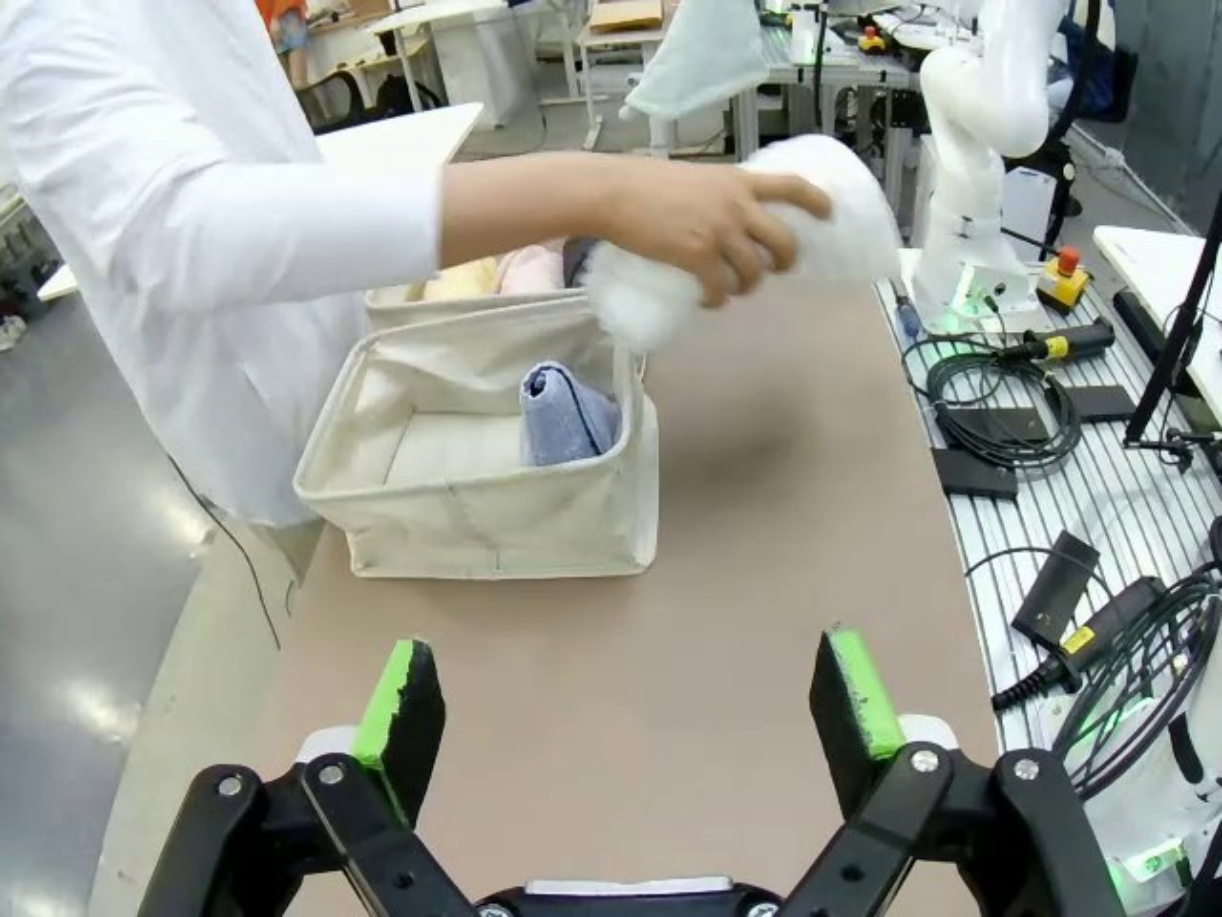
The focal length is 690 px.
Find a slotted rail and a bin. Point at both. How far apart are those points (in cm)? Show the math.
Slotted rail: pixel (1051, 501), depth ~ 73.2 cm
Bin: pixel (480, 518), depth ~ 52.5 cm
Gap across the image ~ 64.5 cm
Depth gap = 73.2 - 52.5 = 20.7 cm
Straight-line distance = sqrt(gap across the image**2 + depth gap**2) = sqrt(64.5**2 + 20.7**2) = 67.7 cm
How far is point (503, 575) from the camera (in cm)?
58.3
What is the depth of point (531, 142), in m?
3.81
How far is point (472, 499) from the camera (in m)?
0.51
